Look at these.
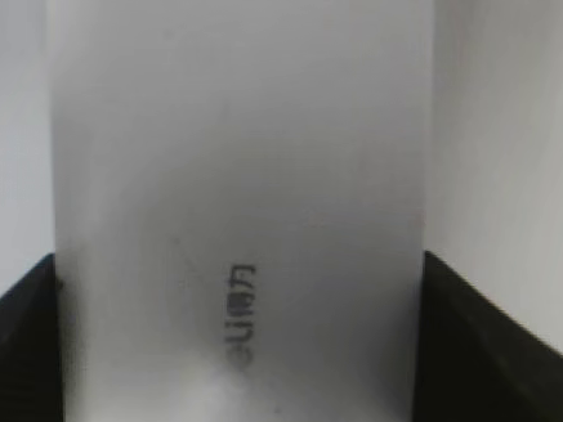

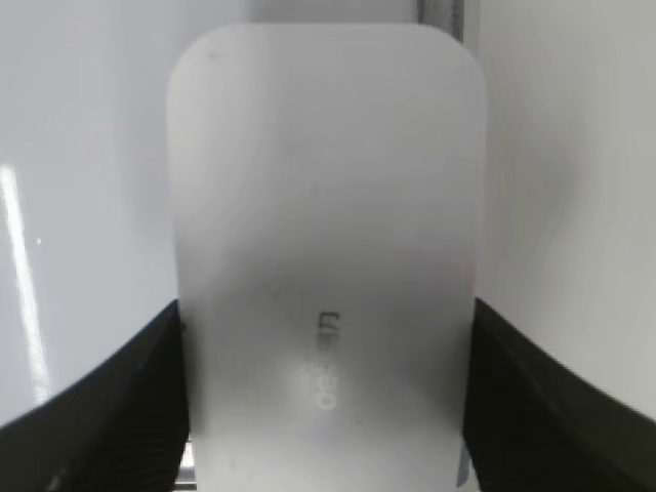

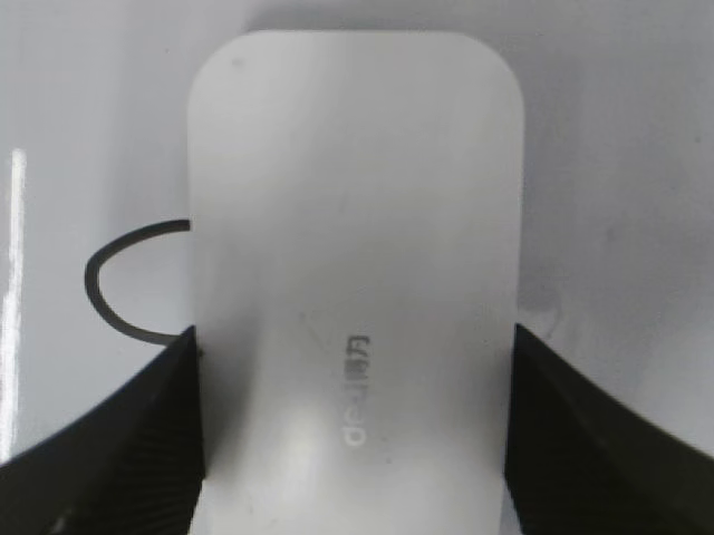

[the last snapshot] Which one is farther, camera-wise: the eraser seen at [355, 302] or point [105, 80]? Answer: point [105, 80]
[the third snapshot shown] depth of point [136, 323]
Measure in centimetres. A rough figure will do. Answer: 15 cm
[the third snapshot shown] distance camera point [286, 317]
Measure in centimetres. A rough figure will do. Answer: 11 cm
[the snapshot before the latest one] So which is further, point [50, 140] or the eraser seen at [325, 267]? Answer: point [50, 140]
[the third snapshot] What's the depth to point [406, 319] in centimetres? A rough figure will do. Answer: 11 cm
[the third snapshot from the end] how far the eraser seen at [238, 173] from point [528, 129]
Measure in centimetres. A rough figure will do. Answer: 11 cm
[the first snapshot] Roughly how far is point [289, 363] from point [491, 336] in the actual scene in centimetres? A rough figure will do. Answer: 4 cm
